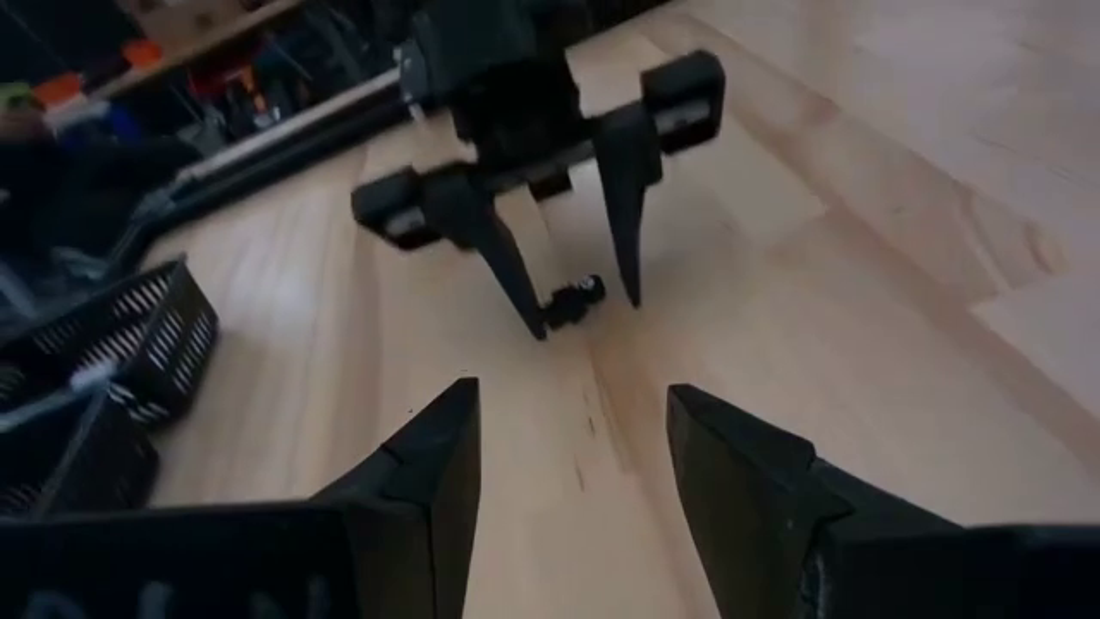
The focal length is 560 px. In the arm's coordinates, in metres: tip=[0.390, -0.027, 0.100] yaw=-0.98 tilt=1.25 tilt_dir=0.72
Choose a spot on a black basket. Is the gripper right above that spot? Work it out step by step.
Black basket: at (162, 349)
Where the gripper would land: (702, 607)
Offset right in the image ≈ -0.280 m
Offset up in the image ≈ 0.165 m
Image right, in the arm's axes = (cos(yaw), sin(yaw)) = (cos(-0.98), sin(-0.98)) = (0.557, -0.830)
Image up, in the arm's axes = (-sin(yaw), cos(yaw)) = (0.830, 0.557)
Move = offset right × image right + offset up × image up = -0.280 × (0.557, -0.830) + 0.165 × (0.830, 0.557) = (-0.019, 0.324) m
Goal = tip + move = (0.390, -0.027) + (-0.019, 0.324) = (0.371, 0.297) m
Length of the move = √((-0.019)² + 0.324²) = 0.325 m
Lined up (within 0.02 m)? 0.325 ≥ 0.02, so no
